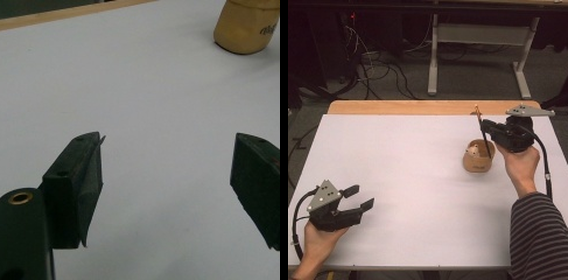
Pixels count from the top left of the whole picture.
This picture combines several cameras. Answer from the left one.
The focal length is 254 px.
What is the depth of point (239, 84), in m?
0.30
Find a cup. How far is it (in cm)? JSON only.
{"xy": [248, 27], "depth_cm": 32.3}
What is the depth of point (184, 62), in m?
0.32
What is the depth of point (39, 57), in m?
0.31
